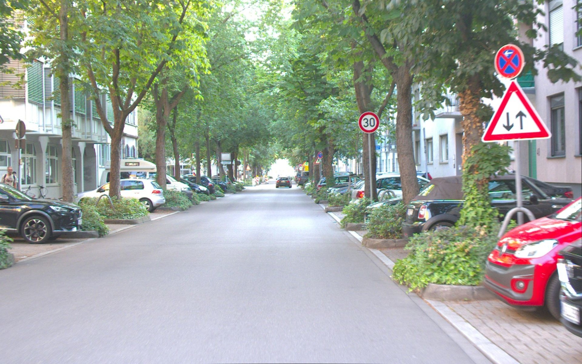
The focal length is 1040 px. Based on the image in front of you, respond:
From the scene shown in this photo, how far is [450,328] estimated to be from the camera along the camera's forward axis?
33.7ft

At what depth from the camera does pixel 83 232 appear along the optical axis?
26406 millimetres

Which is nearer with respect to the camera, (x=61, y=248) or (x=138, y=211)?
(x=61, y=248)

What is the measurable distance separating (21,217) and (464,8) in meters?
14.7

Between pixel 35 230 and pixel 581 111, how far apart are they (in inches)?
612

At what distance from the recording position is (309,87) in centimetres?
5555

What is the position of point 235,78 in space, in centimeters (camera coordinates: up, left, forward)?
(464, 253, 4859)

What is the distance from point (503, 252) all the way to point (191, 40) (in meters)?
24.1

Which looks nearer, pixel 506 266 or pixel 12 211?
pixel 506 266

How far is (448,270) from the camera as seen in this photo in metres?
12.5

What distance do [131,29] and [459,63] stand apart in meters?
13.8

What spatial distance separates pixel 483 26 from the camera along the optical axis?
50.2ft

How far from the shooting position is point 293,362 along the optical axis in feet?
27.2

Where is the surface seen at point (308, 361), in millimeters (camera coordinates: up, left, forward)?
(-1452, -153, 8276)

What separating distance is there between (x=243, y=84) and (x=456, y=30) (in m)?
45.7

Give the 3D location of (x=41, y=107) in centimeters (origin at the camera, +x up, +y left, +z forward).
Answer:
(287, 1016, 4268)

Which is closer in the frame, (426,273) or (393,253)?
(426,273)

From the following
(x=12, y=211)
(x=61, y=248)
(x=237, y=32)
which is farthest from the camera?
(x=237, y=32)

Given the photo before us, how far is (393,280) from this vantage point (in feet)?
48.5

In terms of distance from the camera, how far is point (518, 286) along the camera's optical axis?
10109mm

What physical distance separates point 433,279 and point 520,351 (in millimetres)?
3670

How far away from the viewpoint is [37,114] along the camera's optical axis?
41.4 meters

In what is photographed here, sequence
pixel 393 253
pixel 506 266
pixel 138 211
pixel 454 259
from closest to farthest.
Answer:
pixel 506 266 < pixel 454 259 < pixel 393 253 < pixel 138 211
